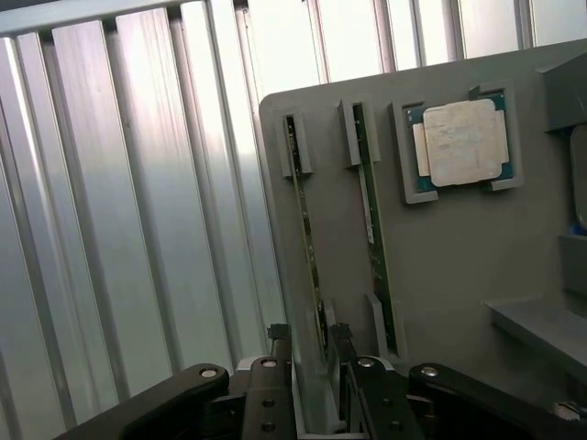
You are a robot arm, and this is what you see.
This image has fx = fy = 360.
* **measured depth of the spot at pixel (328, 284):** 213 mm
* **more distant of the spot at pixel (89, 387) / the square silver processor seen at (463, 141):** the spot at pixel (89, 387)
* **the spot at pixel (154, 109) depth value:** 221 mm
